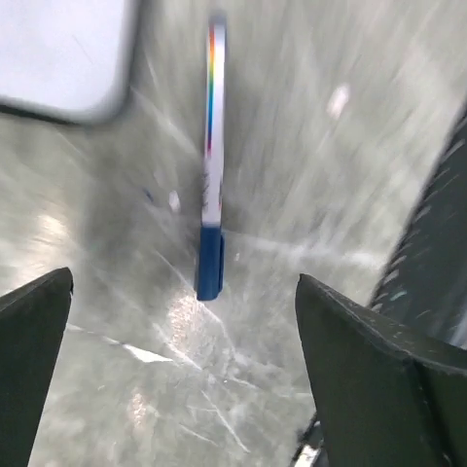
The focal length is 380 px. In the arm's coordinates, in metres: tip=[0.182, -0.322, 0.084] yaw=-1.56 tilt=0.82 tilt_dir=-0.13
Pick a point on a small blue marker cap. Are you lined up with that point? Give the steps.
Small blue marker cap: pixel (210, 271)
Where the gripper would land if it went straight down: (172, 260)
Offset right in the picture ≈ 0.020 m
Offset up in the picture ≈ -0.005 m
Picture right, in the arm's axes = (cos(yaw), sin(yaw)) = (cos(-1.56), sin(-1.56)) = (0.011, -1.000)
Picture up, in the arm's axes = (-sin(yaw), cos(yaw)) = (1.000, 0.011)
Move = offset right × picture right + offset up × picture up = 0.020 × (0.011, -1.000) + (-0.005) × (1.000, 0.011) = (-0.005, -0.020) m
Goal = tip + move = (0.182, -0.322) + (-0.005, -0.020) = (0.177, -0.342) m
Distance to move = √((-0.005)² + (-0.020)²) = 0.021 m
Lined up (within 0.02 m)? 0.021 ≥ 0.02, so no
